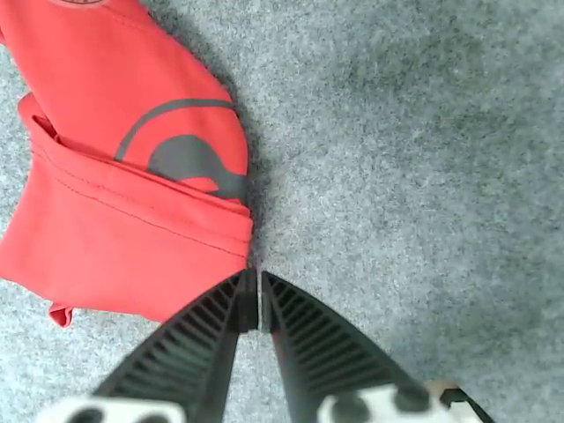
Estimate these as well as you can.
- If I'm looking through this camera, how far away is the red shirt near (x=115, y=212)? Give it in centimeters.
- Approximately 18.9 centimeters
- From the camera, how far is pixel (x=314, y=180)? Give it in centimeters.
- Approximately 23.0 centimeters
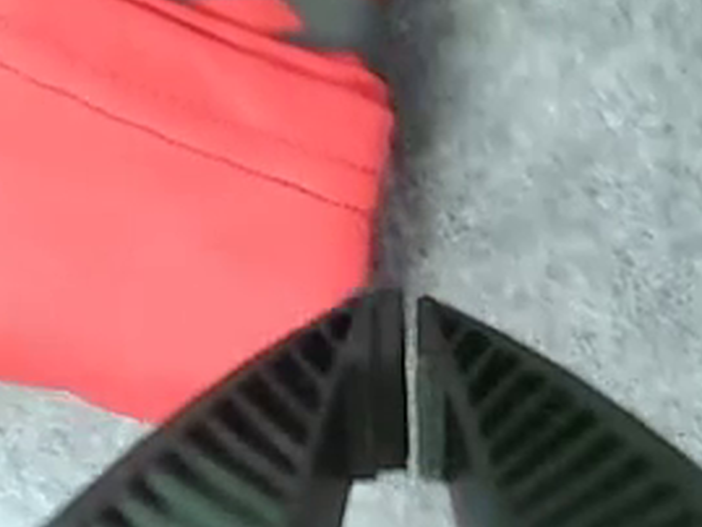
- If I'm looking through this camera, how far away is pixel (x=460, y=199)? Give it in centimeters.
- Approximately 24.7 centimeters
- From the camera, how far is the red shirt near (x=37, y=69)? Give it in centimeters.
- Approximately 20.3 centimeters
